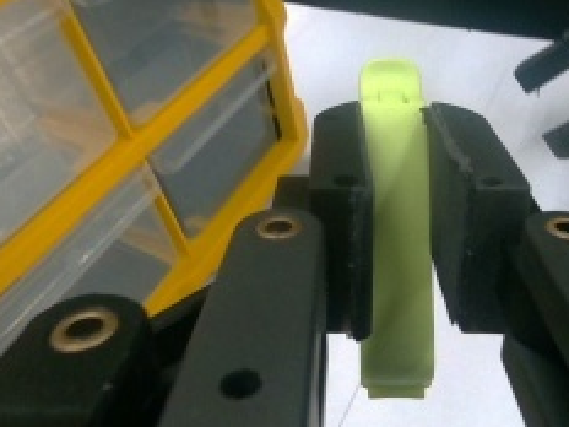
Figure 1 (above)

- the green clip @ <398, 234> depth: 0.104 m
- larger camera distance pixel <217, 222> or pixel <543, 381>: pixel <217, 222>
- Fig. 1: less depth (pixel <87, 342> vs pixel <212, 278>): pixel <87, 342>
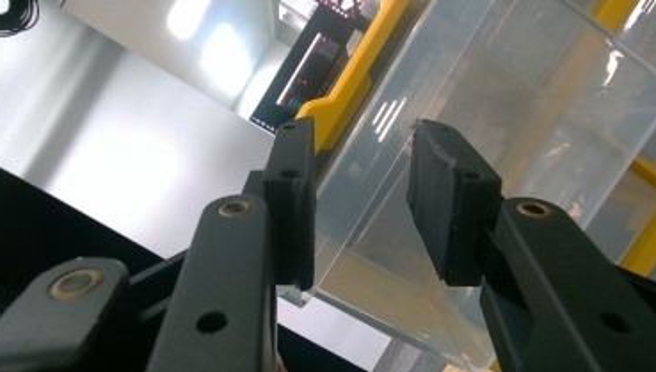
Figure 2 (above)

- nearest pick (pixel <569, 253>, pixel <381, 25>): pixel <569, 253>
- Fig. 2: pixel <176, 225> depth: 1.587 m
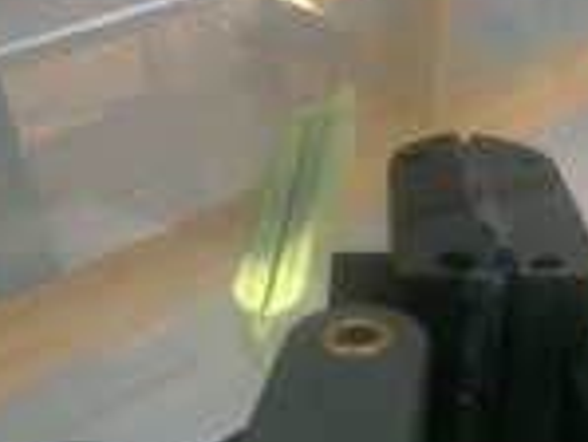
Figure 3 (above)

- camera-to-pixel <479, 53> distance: 0.174 m
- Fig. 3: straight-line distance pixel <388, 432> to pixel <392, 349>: 0.012 m
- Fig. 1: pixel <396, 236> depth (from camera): 0.104 m
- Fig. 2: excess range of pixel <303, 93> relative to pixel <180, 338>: 1.540 m
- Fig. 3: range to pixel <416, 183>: 0.123 m
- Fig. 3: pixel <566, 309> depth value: 0.091 m
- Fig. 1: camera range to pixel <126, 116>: 0.272 m
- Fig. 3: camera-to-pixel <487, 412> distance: 0.094 m
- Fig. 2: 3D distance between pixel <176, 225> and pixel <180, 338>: 1.656 m
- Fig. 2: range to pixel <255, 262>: 0.062 m
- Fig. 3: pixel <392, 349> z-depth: 0.080 m
